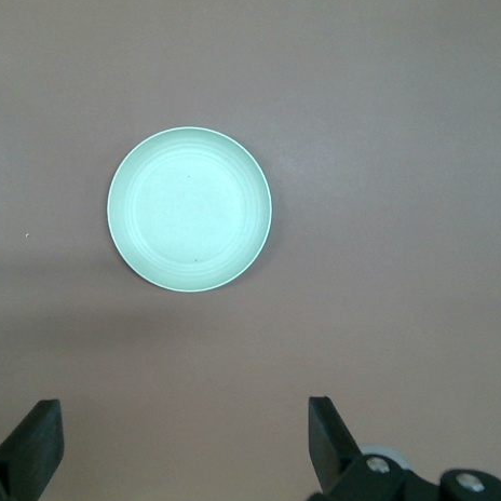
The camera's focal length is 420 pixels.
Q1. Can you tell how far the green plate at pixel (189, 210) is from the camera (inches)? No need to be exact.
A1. About 23 inches

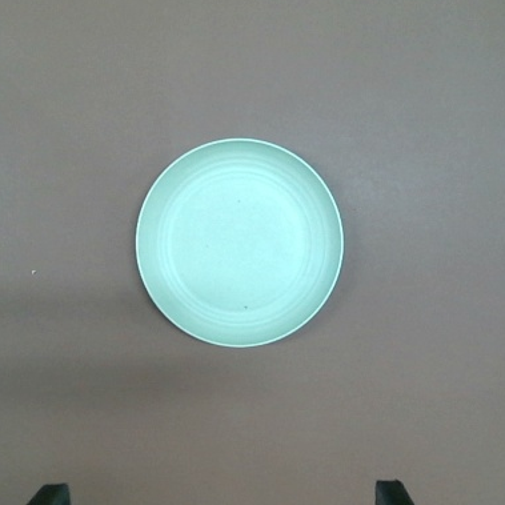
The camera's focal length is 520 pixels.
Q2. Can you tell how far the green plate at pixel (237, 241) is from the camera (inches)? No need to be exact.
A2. About 23 inches

